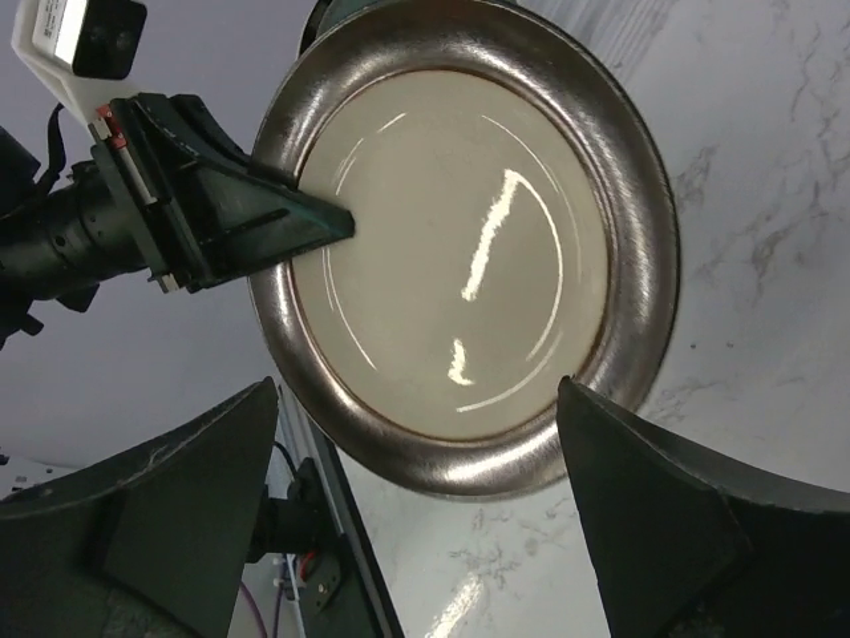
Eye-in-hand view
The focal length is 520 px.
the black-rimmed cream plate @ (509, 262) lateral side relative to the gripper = right
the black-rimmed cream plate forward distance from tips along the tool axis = 84 mm
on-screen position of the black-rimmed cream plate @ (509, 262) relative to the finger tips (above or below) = above
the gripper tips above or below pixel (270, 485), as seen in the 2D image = above
